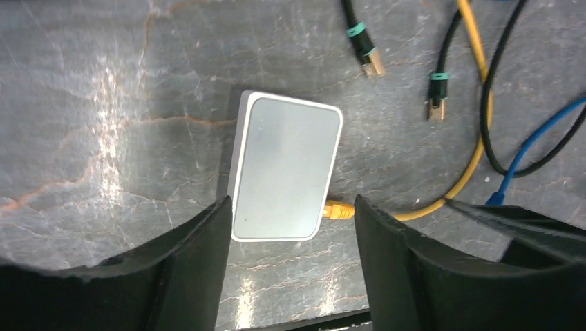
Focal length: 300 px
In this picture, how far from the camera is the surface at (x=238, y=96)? Close to 20 cm.
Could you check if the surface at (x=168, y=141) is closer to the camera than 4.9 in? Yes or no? No.
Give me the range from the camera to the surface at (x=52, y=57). Looks like 16 cm.
